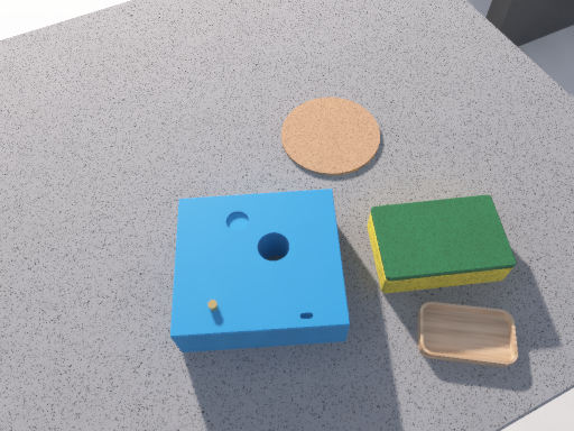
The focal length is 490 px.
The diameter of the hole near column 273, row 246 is 2.7 cm.
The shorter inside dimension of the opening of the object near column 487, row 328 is 4.0 cm.
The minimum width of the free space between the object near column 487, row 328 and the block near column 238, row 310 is 5.9 cm.
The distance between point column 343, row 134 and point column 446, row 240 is 16.6 cm.
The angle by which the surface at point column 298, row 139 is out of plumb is 90°.
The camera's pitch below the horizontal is 59°.
